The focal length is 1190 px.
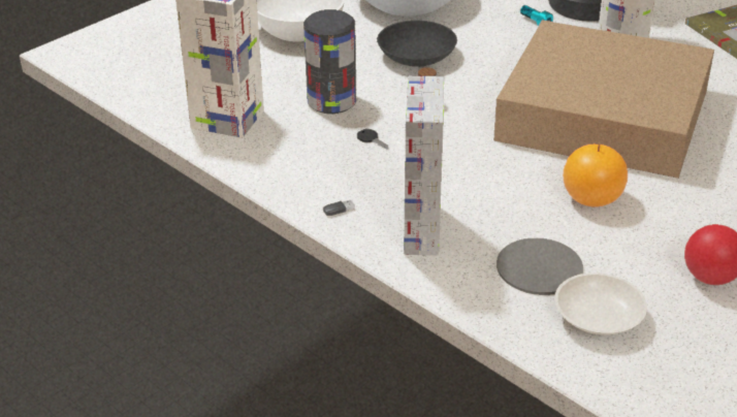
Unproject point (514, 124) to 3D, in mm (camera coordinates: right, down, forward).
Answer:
(181, -104, 1479)

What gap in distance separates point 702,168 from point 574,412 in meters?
0.439

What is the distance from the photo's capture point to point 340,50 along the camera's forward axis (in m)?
1.501

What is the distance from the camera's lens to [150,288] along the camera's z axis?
2.680 metres

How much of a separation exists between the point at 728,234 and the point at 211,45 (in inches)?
25.21

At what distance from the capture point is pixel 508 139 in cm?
149.5

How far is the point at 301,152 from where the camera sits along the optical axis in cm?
148.8

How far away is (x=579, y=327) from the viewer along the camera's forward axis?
1199mm

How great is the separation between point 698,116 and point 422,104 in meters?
0.470

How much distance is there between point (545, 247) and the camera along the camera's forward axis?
1326mm

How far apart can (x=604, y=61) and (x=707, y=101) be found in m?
0.156

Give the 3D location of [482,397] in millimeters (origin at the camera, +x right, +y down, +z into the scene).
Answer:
(229, 381, 2401)

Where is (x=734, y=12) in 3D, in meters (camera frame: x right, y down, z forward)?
(0.536, -0.286, 1.755)

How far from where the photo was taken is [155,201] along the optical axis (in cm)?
294.4

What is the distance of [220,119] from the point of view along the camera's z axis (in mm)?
1508

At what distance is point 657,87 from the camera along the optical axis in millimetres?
1485

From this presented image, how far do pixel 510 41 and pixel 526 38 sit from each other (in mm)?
26
